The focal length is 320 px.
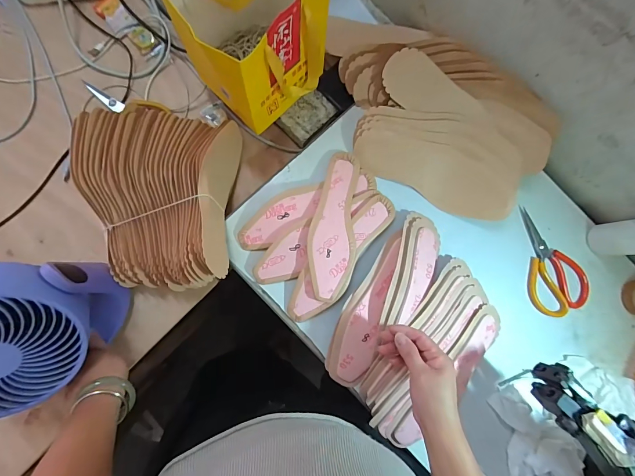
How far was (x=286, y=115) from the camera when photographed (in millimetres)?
579

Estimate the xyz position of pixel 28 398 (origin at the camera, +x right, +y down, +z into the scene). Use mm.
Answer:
(-368, 204, 411)

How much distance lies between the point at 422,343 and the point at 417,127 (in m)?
0.35

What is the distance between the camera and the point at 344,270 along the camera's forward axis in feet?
1.67

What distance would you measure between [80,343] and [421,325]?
1.551 feet

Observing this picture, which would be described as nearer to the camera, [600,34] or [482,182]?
[600,34]

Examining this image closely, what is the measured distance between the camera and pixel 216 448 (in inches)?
14.34

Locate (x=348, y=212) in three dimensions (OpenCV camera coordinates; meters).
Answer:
(0.050, -0.042, 0.523)

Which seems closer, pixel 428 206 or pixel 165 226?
pixel 165 226

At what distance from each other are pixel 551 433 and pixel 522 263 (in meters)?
0.27

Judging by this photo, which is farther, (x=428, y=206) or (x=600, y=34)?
(x=428, y=206)

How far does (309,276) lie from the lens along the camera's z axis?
50.9 cm

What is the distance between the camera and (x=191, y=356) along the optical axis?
46.07 inches

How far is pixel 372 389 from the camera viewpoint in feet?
1.65

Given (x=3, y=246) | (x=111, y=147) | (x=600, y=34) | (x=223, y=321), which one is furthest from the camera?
(x=223, y=321)

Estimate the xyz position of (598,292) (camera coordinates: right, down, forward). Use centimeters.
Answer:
(49.9, 9.8, 57.5)

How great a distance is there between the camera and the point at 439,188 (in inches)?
22.52

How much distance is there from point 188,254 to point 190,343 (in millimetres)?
876

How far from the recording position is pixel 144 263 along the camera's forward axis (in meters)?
0.49

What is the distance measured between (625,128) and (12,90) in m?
0.99

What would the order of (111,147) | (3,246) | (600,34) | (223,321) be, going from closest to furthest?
(600,34)
(111,147)
(3,246)
(223,321)

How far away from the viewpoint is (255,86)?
45.2cm

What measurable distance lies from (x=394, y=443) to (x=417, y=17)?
0.72 meters
